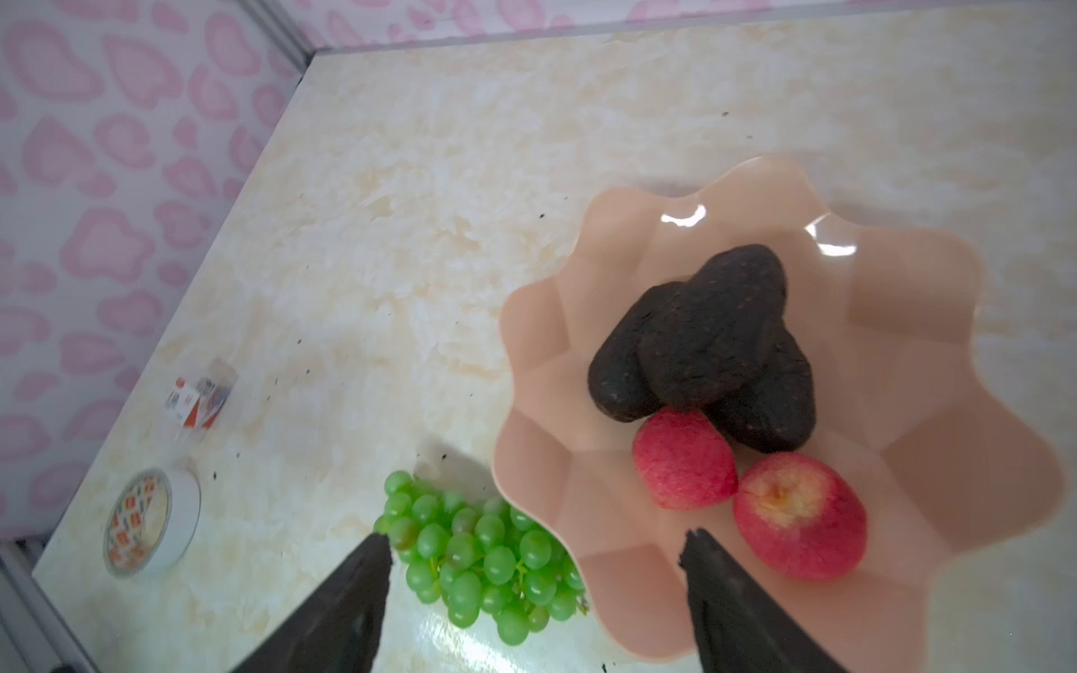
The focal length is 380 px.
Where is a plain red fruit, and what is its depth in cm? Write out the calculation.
Pixel: (682, 456)
Edge pixels: (645, 482), (723, 437)
Size in pixels = sqrt((723 - 645)**2 + (482 - 437)**2) = 90 px
Actual size ~ 4.6 cm
Depth = focal length * actual size / size in pixels = 380 * 4.6 / 90 = 19.4 cm
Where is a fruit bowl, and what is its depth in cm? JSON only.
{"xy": [951, 473], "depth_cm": 16.9}
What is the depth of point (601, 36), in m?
0.39
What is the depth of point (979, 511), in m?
0.16
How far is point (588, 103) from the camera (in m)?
0.37
